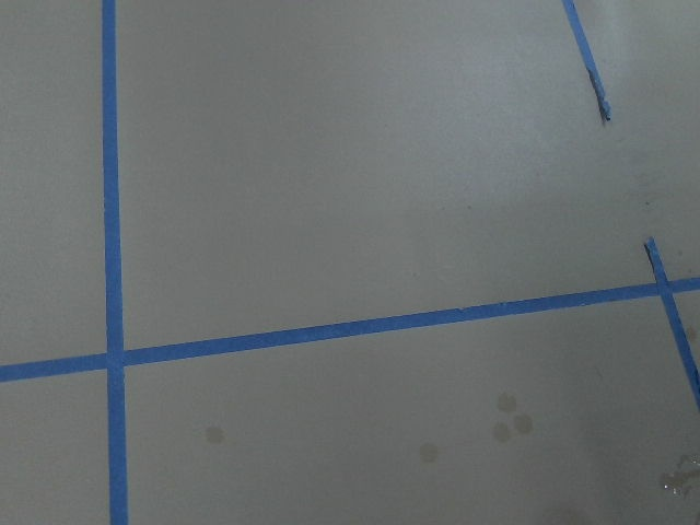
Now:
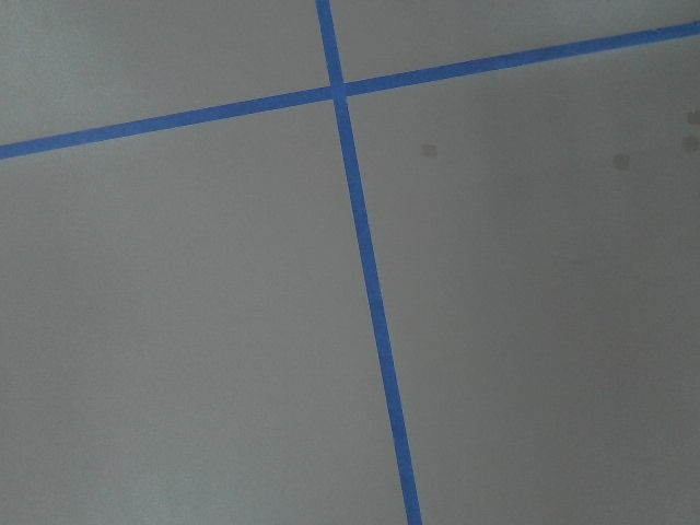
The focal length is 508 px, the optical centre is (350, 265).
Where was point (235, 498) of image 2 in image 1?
out of view
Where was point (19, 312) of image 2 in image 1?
out of view
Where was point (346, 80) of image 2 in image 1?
[126, 347]
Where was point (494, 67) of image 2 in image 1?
[296, 340]
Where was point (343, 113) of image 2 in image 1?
[117, 385]
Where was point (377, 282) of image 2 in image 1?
out of view
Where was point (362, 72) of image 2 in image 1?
[146, 339]
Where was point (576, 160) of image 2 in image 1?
[381, 449]
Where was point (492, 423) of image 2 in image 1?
out of view
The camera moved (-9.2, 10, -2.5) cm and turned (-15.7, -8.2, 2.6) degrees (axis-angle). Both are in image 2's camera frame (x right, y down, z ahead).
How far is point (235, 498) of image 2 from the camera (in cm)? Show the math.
Same point in image 1: out of view, so can't triangulate
Depth: about 36.8 cm
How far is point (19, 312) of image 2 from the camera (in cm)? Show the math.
Same point in image 1: out of view, so can't triangulate
Depth: about 37.4 cm
